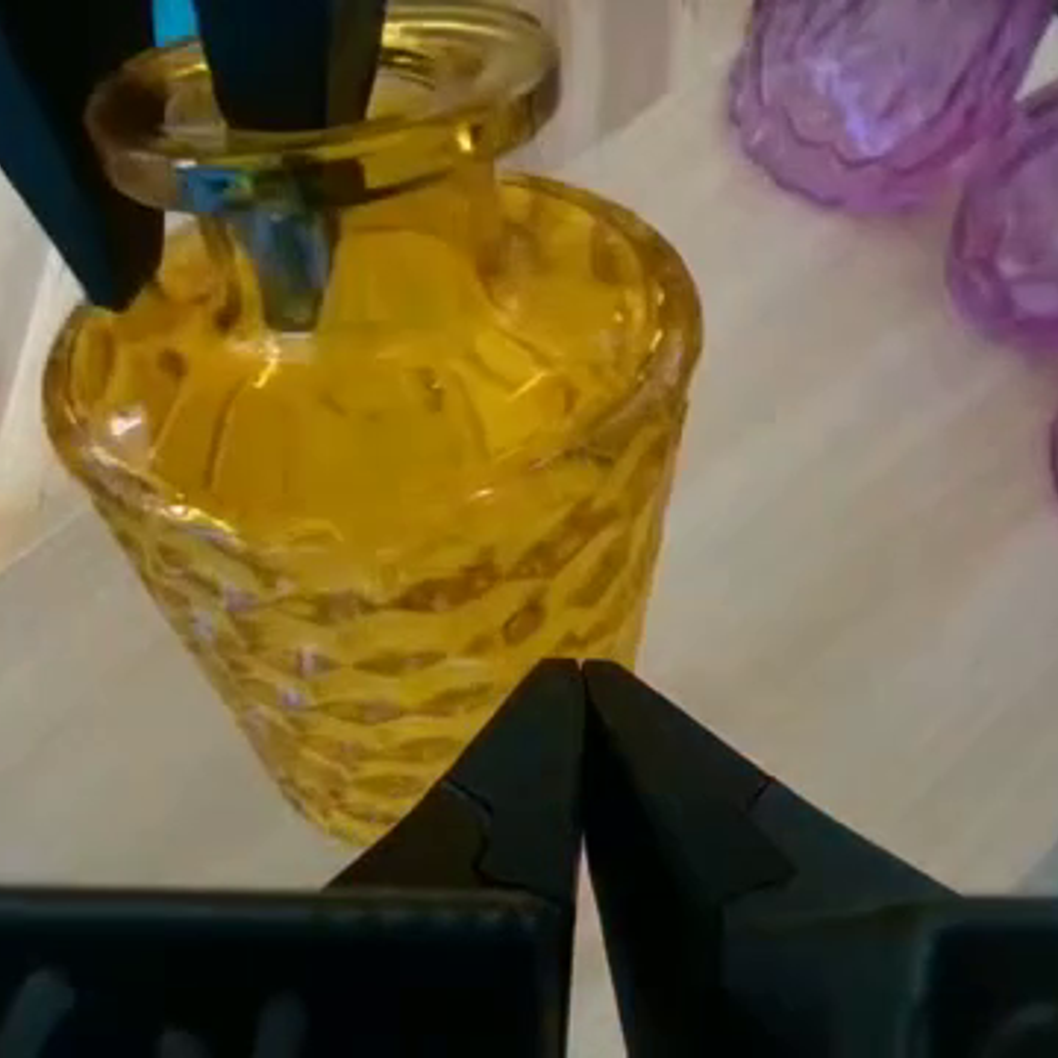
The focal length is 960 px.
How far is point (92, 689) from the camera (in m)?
0.201
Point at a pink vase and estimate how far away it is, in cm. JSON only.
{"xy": [877, 83], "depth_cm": 22.5}
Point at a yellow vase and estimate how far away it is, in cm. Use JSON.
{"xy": [439, 362], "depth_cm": 10.1}
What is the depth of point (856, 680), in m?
0.215
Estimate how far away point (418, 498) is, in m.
0.100
